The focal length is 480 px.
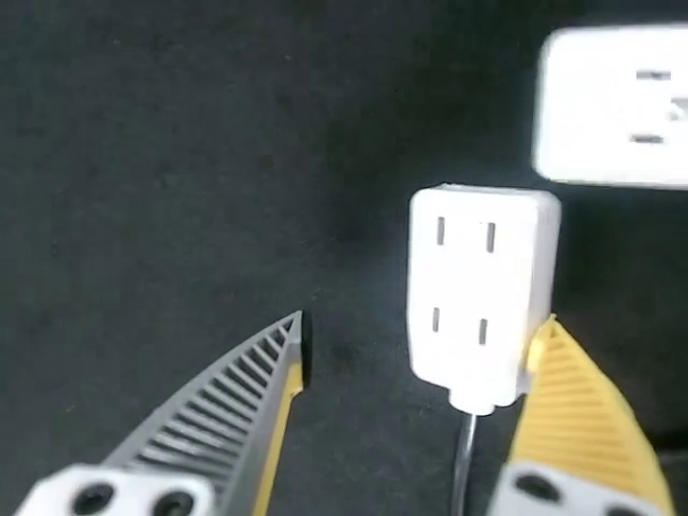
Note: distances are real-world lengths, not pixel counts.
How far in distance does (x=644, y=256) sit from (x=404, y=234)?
0.186 ft

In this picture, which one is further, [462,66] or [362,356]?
[362,356]

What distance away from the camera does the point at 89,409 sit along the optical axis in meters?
0.17

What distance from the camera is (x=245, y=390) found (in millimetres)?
98

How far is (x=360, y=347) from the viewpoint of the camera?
0.454 feet

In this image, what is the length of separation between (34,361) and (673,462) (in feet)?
0.65

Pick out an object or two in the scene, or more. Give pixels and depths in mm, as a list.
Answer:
- small outlet block (484, 291): 108 mm

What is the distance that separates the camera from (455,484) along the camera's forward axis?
0.14 meters

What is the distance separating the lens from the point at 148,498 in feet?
0.23

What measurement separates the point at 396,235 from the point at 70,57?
0.11m

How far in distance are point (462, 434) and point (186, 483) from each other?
8.5 centimetres

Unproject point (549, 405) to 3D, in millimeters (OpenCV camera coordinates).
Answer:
(40, 29, 94)

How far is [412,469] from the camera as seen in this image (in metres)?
0.14

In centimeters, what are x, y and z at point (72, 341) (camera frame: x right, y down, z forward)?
(-9.2, 2.8, 16.6)

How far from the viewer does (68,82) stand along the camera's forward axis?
0.15 meters

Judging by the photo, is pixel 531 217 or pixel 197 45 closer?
pixel 531 217

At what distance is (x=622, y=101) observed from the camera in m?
0.10

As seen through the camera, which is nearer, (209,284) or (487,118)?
(487,118)
